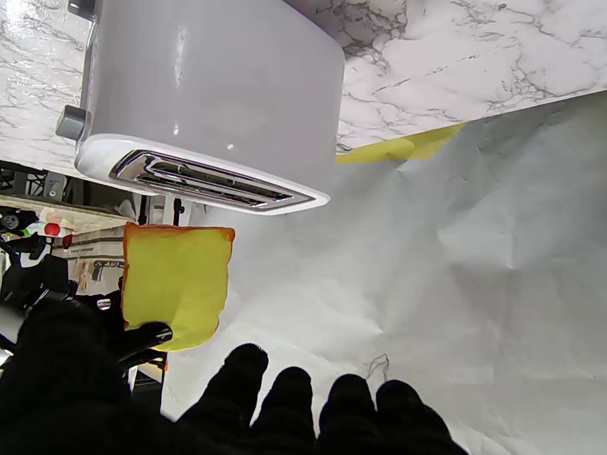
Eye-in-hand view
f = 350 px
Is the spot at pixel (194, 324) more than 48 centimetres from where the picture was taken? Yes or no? No
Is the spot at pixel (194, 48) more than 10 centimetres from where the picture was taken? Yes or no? Yes
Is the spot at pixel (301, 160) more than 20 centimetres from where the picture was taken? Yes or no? Yes
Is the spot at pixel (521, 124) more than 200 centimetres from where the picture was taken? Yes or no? No
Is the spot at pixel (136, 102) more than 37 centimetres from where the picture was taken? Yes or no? No
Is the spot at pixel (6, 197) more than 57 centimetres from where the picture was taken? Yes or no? Yes
